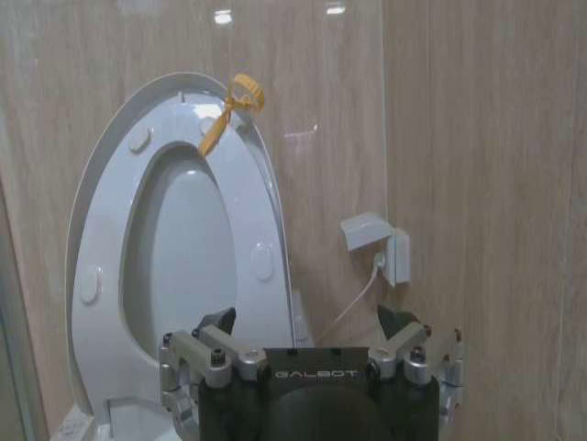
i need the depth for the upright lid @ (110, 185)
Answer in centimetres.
About 53.5 cm

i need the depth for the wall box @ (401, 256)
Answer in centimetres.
About 66.1 cm

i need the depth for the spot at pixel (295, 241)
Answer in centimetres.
About 82.6 cm

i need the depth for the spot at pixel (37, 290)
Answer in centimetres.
About 79.8 cm

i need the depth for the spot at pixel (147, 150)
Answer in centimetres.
About 53.8 cm

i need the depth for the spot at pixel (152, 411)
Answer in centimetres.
About 53.4 cm

